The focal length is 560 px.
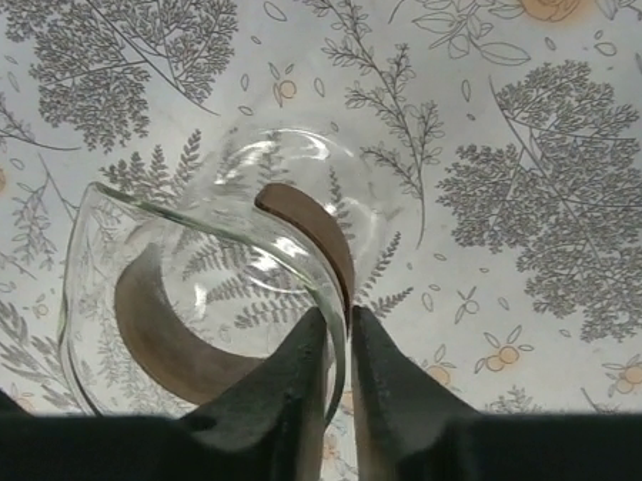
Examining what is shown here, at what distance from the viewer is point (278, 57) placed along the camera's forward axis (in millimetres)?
243

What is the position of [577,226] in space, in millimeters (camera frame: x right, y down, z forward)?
(114, -6, 244)

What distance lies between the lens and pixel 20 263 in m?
0.296

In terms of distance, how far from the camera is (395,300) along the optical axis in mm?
269

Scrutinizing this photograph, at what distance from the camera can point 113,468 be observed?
3.2cm

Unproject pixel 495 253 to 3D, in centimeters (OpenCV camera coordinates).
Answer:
(8.0, 0.6, 25.4)

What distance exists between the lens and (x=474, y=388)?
0.277 m

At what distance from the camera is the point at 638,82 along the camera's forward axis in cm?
22.2

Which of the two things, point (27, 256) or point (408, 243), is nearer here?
point (408, 243)

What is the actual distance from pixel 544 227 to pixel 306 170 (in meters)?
0.110

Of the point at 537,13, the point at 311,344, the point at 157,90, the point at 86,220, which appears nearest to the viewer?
the point at 311,344

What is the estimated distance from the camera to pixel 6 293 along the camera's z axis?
303mm

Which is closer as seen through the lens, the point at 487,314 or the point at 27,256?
the point at 487,314

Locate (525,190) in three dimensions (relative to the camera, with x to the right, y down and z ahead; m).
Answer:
(0.090, -0.022, 0.243)

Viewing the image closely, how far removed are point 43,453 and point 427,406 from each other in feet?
0.190

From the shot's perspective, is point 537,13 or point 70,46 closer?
point 537,13

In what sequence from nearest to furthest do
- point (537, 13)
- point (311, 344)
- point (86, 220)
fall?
point (311, 344) < point (537, 13) < point (86, 220)

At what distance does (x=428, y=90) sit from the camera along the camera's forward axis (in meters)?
0.237

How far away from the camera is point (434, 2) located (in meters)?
0.226

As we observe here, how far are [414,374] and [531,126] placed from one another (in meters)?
0.174

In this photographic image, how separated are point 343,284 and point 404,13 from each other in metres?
0.130

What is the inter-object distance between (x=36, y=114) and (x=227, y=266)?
11.6 centimetres

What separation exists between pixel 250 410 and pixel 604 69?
0.696 ft
